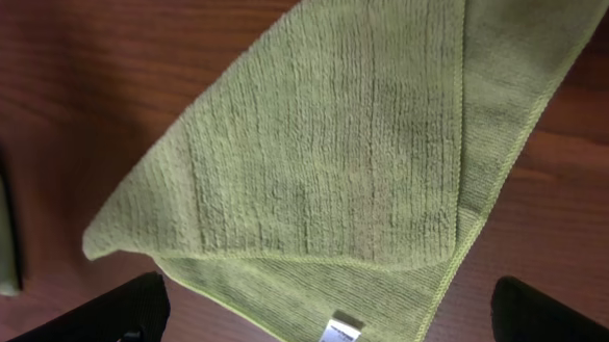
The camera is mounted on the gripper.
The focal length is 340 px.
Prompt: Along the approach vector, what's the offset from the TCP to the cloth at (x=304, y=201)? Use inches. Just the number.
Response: 5.0

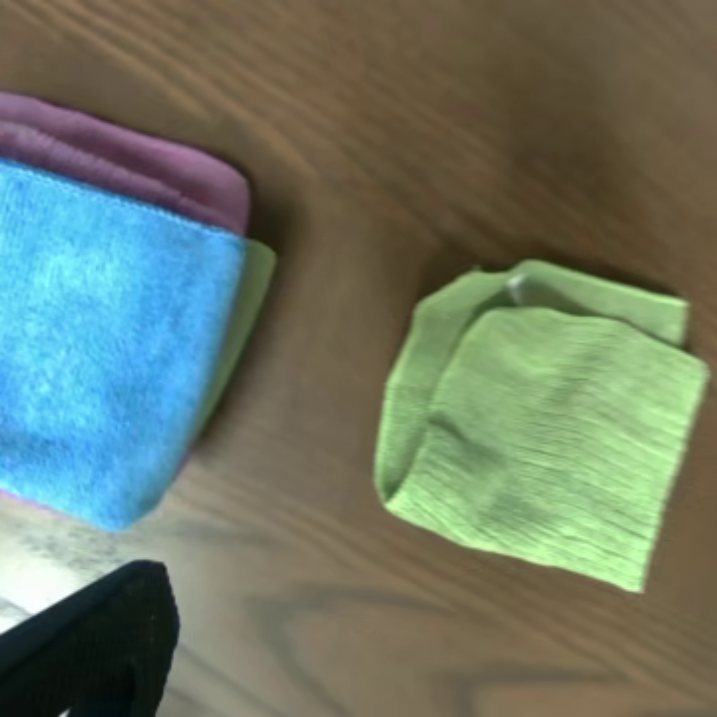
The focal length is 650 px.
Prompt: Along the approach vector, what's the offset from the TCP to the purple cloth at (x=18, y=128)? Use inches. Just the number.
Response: 8.5

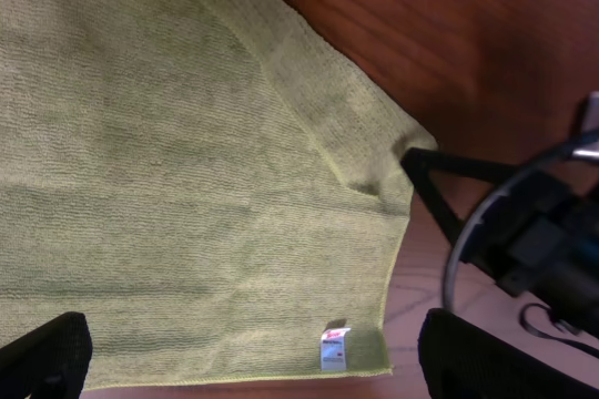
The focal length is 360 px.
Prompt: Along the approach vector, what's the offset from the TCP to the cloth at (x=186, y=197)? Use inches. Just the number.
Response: 5.3

